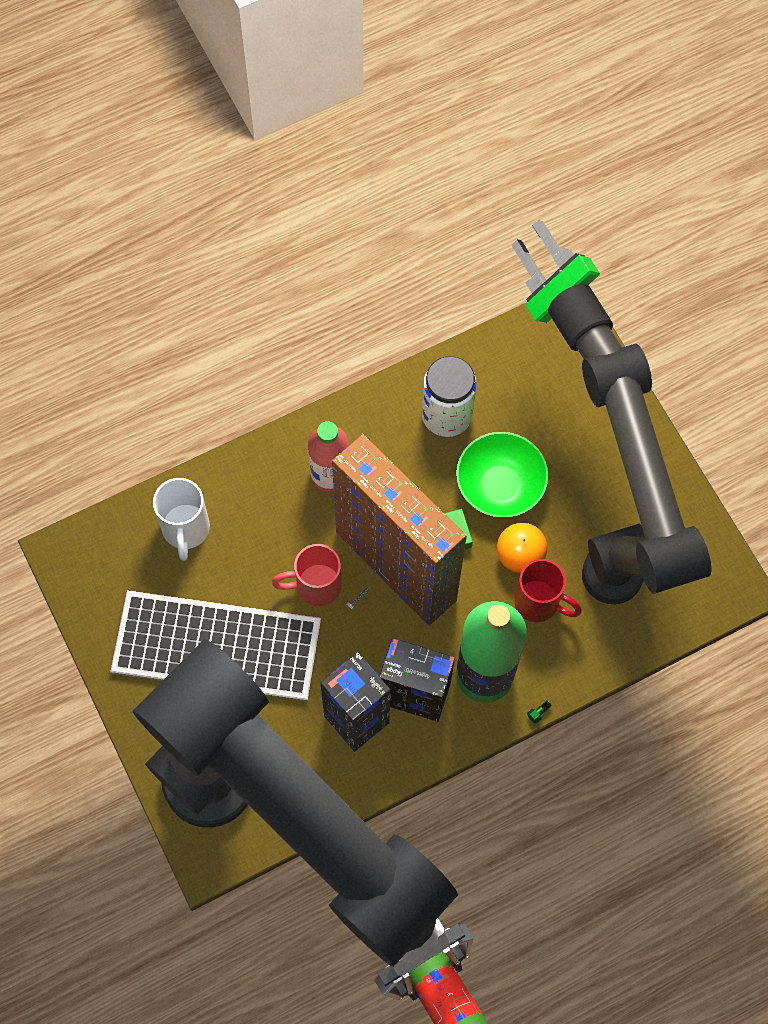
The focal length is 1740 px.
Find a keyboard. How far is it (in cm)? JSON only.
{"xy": [231, 627], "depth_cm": 263.6}
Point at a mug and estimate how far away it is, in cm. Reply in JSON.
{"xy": [314, 575], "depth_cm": 267.9}
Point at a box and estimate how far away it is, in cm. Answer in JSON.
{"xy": [397, 529], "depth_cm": 240.2}
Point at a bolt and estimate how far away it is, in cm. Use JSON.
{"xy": [538, 712], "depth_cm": 259.5}
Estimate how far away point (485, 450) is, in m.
2.73
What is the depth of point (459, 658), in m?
2.53
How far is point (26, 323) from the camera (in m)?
3.64
